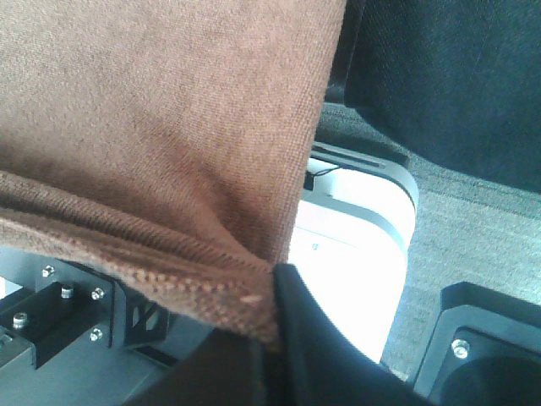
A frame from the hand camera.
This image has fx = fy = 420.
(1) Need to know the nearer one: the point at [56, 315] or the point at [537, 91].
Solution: The point at [537, 91]
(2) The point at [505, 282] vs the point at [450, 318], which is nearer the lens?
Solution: The point at [450, 318]
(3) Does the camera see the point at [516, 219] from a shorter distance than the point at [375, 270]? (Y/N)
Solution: N
